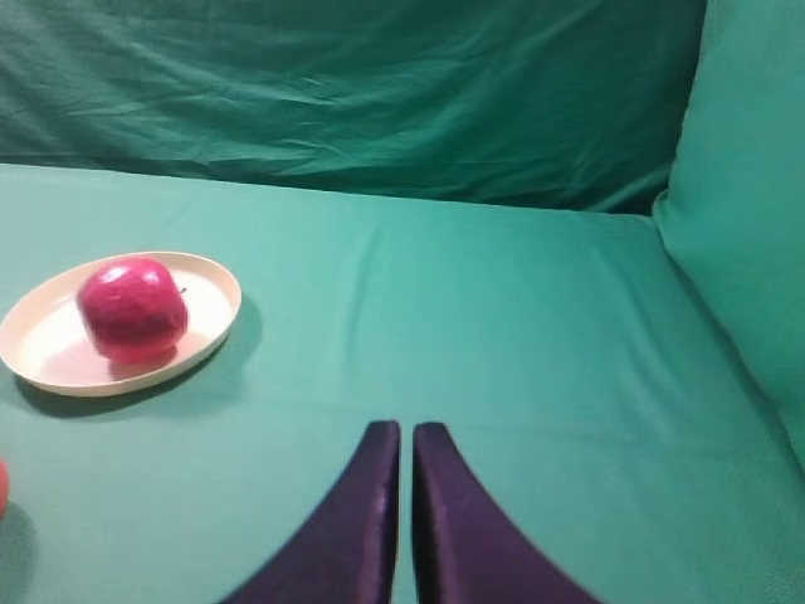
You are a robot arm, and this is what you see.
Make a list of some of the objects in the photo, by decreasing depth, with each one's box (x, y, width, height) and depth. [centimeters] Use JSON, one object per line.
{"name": "beige plate", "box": [0, 252, 242, 144], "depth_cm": 51.4}
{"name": "red apple", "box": [77, 258, 112, 106], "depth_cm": 45.4}

